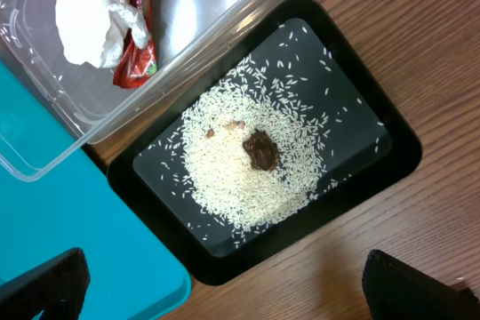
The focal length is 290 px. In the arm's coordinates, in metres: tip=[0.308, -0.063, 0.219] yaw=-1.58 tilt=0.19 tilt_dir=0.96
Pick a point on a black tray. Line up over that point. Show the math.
Black tray: at (367, 168)
Spot straight below the gripper: (258, 125)
Offset right in the picture ≈ 0.114 m
Offset up in the picture ≈ -0.041 m
Picture right, in the arm's axes = (cos(yaw), sin(yaw)) = (cos(-1.58), sin(-1.58)) = (-0.009, -1.000)
Picture up, in the arm's axes = (-sin(yaw), cos(yaw)) = (1.000, -0.009)
Move = offset right * picture right + offset up * picture up = 0.114 * (-0.009, -1.000) + (-0.041) * (1.000, -0.009) = (-0.042, -0.114) m
Goal = tip + move = (0.308, -0.063) + (-0.042, -0.114) = (0.266, -0.177) m
Length of the move = sqrt((-0.042)^2 + (-0.114)^2) = 0.121 m
Lined up before moving (within 0.02 m)? 0.121 >= 0.02, so no
